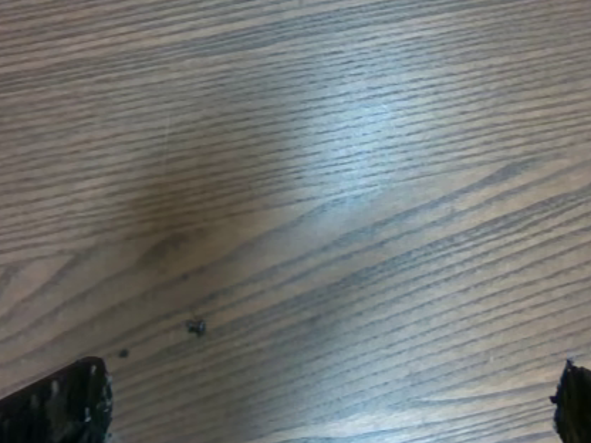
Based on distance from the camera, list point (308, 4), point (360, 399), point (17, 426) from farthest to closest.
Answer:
point (360, 399)
point (308, 4)
point (17, 426)

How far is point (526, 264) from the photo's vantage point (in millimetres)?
245

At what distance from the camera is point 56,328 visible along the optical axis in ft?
0.813

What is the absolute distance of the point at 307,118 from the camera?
0.236 m

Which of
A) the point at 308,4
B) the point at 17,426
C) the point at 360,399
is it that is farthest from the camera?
the point at 360,399

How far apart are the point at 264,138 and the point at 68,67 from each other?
0.099 metres

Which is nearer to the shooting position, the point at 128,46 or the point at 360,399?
the point at 128,46

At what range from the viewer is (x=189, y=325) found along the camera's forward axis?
248 mm

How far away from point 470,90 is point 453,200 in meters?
0.059

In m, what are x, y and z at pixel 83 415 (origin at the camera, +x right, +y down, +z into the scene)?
(-0.039, 0.036, 0.090)

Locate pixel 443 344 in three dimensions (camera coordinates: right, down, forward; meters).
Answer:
(0.083, 0.068, 0.250)

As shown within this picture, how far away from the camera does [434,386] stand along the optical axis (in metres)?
0.252

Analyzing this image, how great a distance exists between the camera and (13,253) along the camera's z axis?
0.243 m

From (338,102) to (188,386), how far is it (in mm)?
169

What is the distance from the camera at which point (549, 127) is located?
236mm

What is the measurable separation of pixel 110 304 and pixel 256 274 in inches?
2.99

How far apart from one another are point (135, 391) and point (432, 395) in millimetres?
161

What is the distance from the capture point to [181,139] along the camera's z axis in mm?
237

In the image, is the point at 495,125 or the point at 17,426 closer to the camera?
the point at 17,426

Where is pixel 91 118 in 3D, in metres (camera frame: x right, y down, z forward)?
(-0.099, -0.050, 0.236)

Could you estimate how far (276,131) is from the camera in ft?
0.777

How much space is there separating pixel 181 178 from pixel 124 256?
0.162 feet
